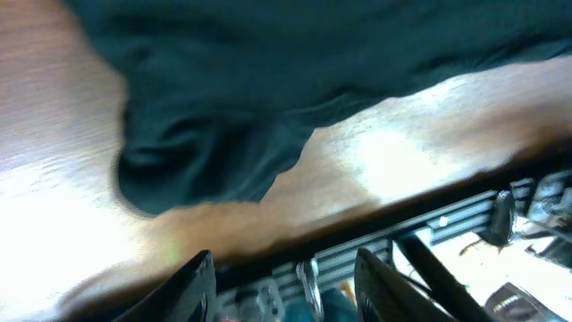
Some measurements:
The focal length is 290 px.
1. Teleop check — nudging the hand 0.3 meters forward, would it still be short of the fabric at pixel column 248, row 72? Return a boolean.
false
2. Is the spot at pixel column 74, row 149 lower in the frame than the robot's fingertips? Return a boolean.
False.
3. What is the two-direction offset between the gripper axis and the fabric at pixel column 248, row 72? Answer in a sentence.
To point right at the fabric at pixel column 248, row 72, I need to shift 0.03 meters left and 0.04 meters up.
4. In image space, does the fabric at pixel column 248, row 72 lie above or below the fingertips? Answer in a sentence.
The fabric at pixel column 248, row 72 appears above the fingertips in the image.
